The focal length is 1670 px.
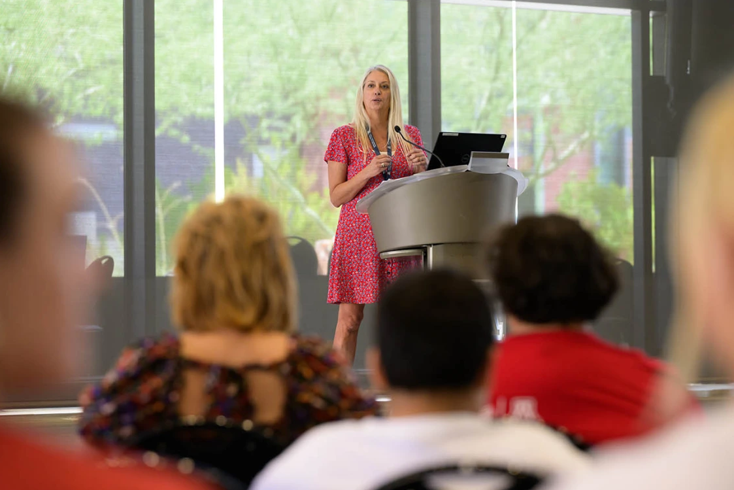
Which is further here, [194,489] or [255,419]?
[255,419]

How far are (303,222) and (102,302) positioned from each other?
68.6 inches

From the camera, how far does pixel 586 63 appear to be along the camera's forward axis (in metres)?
12.9

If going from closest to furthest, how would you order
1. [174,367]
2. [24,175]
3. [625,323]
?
[24,175] < [174,367] < [625,323]

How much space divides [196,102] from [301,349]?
8.75 meters

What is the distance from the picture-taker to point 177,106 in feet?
37.2

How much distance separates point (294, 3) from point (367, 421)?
9949 millimetres

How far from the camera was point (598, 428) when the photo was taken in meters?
2.80

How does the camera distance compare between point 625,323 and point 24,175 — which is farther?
point 625,323

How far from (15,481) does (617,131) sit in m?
12.4

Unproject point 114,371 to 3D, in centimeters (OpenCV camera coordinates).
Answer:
(-43, 21, 284)

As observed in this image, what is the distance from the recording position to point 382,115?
8883mm

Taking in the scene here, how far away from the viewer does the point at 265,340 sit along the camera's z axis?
2.75 meters

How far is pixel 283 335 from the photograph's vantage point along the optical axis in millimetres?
2826

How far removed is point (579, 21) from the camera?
12894 mm

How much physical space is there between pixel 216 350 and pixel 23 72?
8368 mm

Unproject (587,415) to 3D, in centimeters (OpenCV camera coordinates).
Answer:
(37, 29, 282)

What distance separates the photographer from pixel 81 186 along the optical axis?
1107mm

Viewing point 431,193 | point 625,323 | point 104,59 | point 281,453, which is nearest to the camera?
point 281,453

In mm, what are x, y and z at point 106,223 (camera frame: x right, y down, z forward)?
(-1724, -143, 11052)

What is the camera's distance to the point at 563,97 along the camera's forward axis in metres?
12.8

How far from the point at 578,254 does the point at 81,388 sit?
26.1ft

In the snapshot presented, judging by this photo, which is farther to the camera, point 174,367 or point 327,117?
point 327,117
